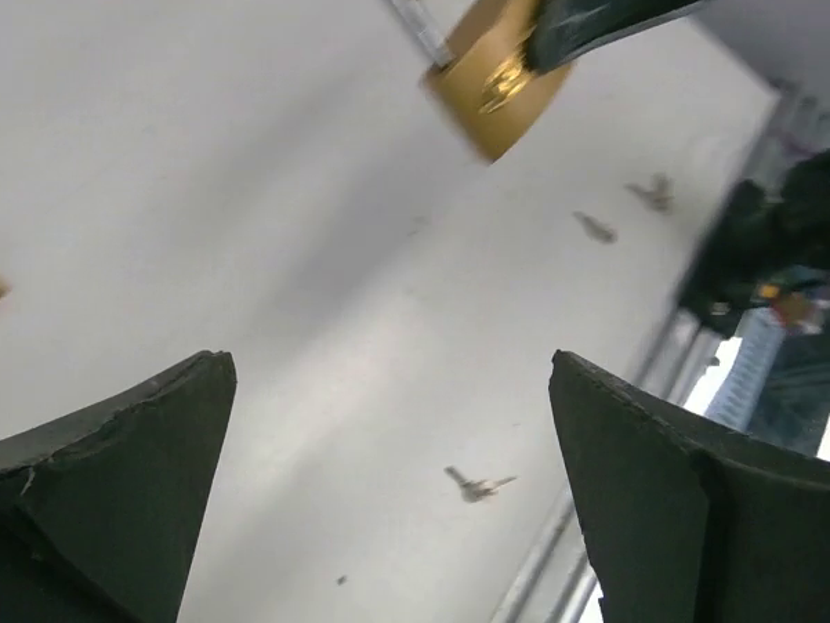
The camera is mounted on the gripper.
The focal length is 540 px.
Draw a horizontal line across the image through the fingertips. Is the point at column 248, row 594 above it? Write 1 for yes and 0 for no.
0
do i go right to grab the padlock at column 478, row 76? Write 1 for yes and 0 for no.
1
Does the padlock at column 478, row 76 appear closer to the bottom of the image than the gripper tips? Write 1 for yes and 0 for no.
0
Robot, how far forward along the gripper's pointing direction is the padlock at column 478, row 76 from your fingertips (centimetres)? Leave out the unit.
9
